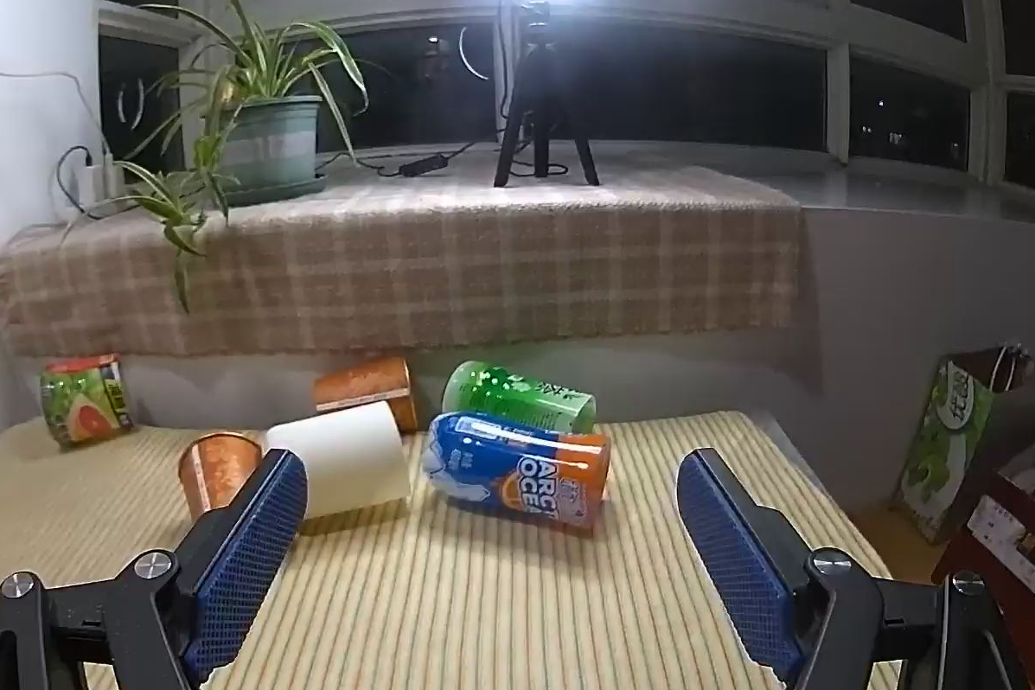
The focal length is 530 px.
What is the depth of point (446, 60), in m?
1.115
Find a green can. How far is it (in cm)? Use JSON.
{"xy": [481, 388], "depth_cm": 42.3}
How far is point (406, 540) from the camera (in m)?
0.337
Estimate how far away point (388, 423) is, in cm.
35.5
